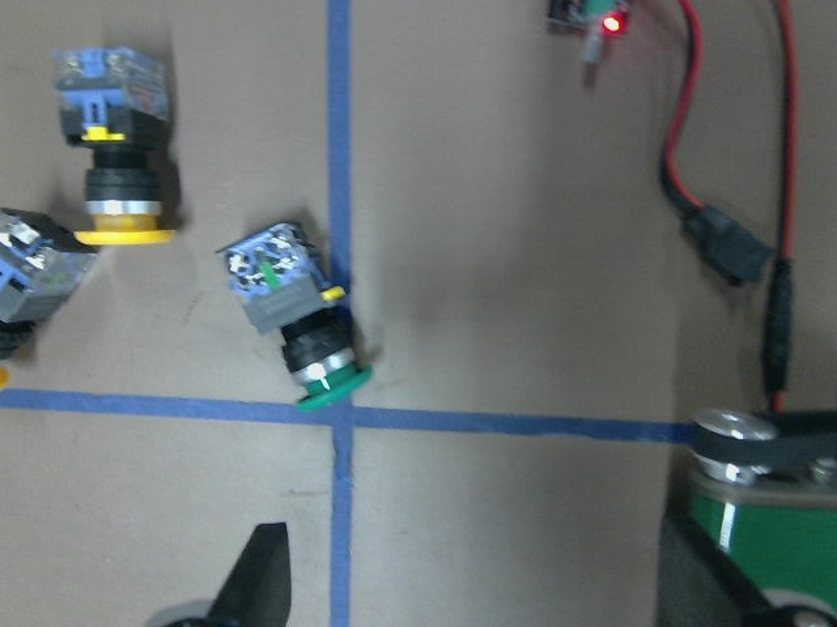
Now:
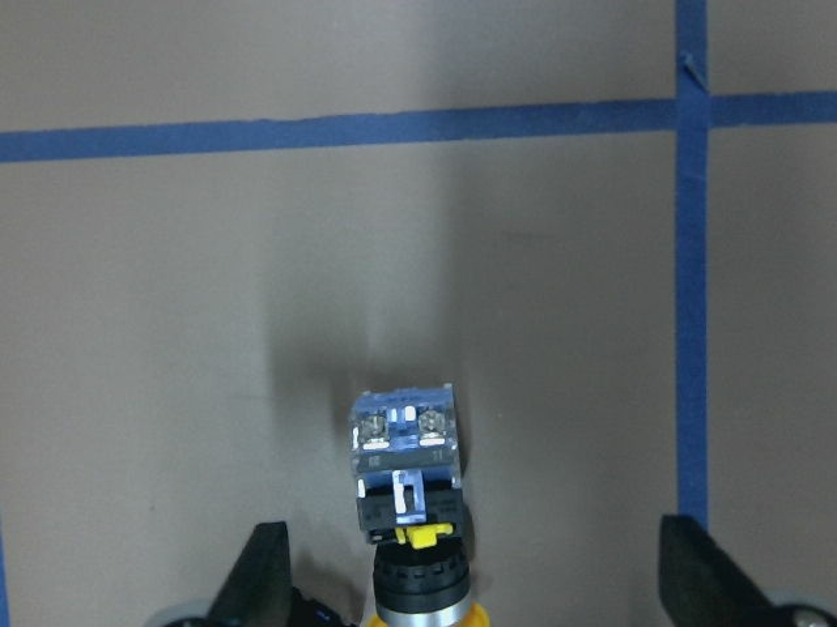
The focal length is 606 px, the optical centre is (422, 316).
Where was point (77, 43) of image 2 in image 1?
out of view
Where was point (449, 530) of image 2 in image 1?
[123, 139]
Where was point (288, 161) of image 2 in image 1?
out of view
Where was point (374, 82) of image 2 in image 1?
out of view
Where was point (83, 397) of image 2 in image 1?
out of view
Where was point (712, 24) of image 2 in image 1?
out of view
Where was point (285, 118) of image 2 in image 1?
out of view
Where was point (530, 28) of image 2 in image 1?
out of view
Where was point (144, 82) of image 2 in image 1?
out of view
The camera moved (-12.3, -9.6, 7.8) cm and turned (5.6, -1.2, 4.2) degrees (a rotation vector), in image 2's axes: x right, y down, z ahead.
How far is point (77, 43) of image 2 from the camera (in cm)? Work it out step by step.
Same point in image 1: out of view, so can't triangulate
Depth ≈ 19.6 cm
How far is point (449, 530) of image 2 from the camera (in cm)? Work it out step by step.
Same point in image 1: (123, 139)
Lens distortion: small
Corrected for the turn = (123, 139) rotated by (-5.6, 1.2, -4.2) degrees = (135, 224)
Parallax in x = 135 - 449 = -314 px
Pixels from centre = 135 - 422 = -287 px
Depth = (focal length × move right - pixels from centre × move ahead) / parallax = (606 × (-12.3) - (-287) × 7.8) / (-314) = (-7453.8 - (-2238.6)) / (-314) = -5215.2 / (-314) = 16.6 cm
